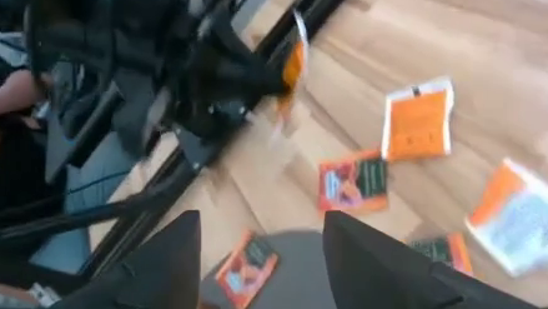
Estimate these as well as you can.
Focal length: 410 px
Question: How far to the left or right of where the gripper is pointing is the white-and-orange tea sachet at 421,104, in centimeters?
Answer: 18.1 centimeters to the right, approximately.

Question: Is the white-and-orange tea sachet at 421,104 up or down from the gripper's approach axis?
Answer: It's down in the gripper's frame.

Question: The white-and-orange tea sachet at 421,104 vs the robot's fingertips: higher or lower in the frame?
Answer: In the frame, the white-and-orange tea sachet at 421,104 appears higher than the robot's fingertips.

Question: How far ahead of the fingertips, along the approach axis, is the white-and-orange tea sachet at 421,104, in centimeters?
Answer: Still 29.5 centimeters.

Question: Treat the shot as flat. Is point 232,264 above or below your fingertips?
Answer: Point 232,264 appears below the fingertips in the shot.

